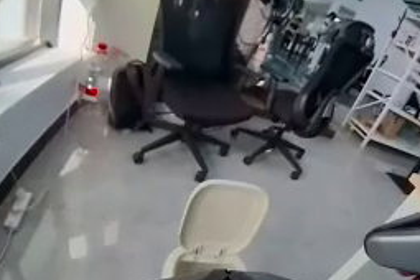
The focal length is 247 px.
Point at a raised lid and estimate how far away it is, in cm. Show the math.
Location: (224, 220)
Opposite edges: (184, 213), (263, 220)
Span in pixels = sqrt((263 - 184)^2 + (220 - 213)^2) = 79 px
True span ≈ 19.0 cm
Depth = focal length * true span / span in pixels = 247 * 19.0 / 79 = 59.4 cm
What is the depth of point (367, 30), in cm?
128.5
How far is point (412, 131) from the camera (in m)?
3.595
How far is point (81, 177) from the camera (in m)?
1.150
